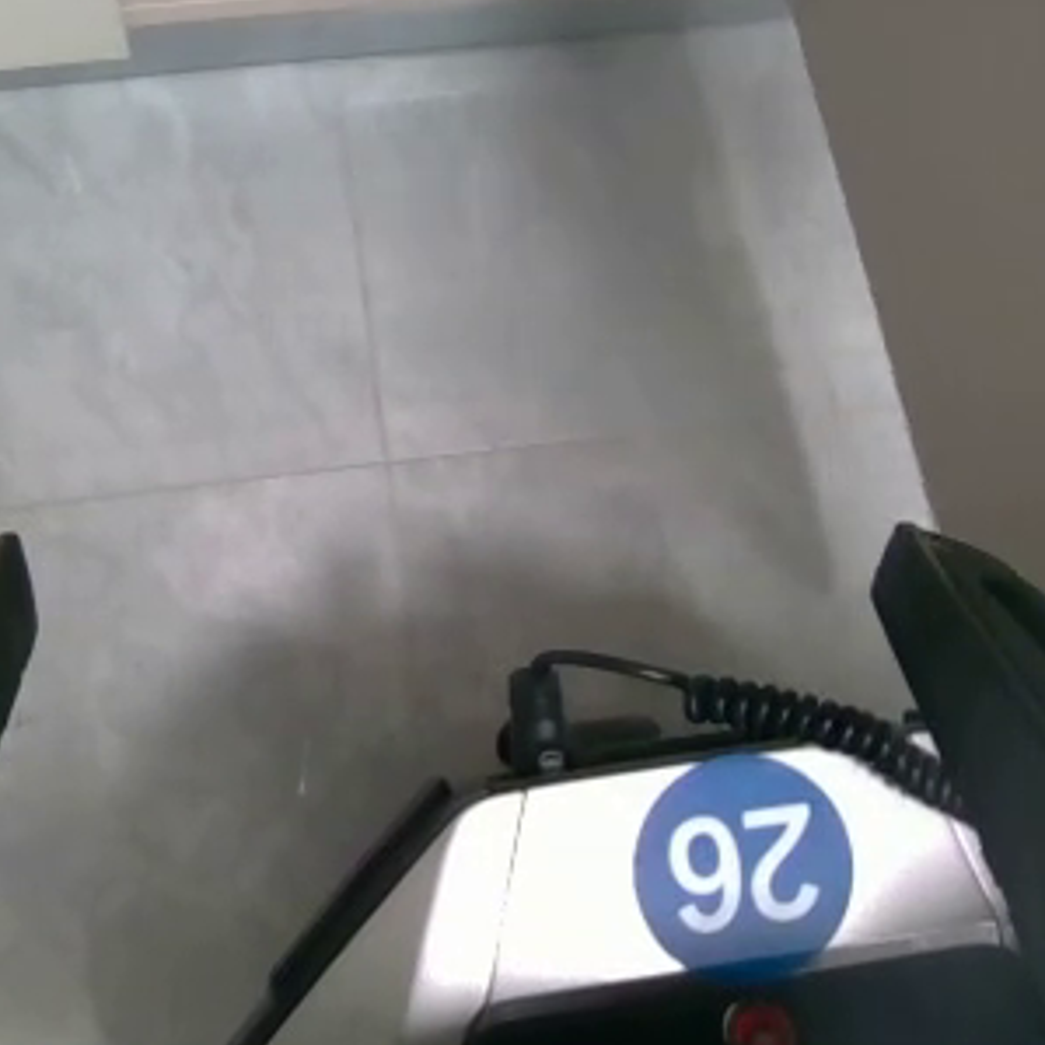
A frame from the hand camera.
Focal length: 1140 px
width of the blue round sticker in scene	94 millimetres
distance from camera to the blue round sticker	475 millimetres
